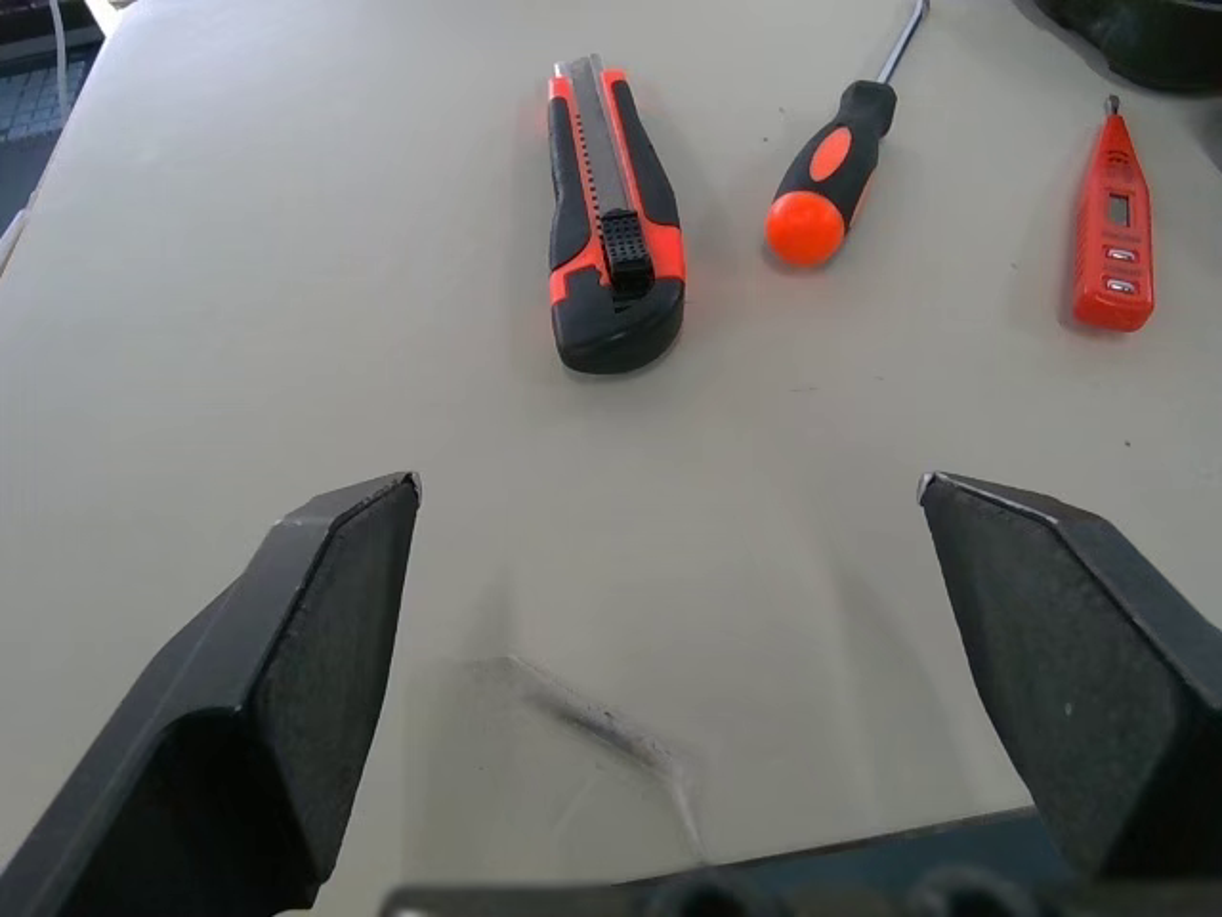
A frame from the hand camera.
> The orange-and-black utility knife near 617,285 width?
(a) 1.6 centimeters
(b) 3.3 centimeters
b
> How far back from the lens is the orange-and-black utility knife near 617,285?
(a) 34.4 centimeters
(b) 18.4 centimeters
b
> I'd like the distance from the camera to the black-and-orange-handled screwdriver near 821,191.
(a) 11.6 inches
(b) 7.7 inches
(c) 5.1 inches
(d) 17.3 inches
b
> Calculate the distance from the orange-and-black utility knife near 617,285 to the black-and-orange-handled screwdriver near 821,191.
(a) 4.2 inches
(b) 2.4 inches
b
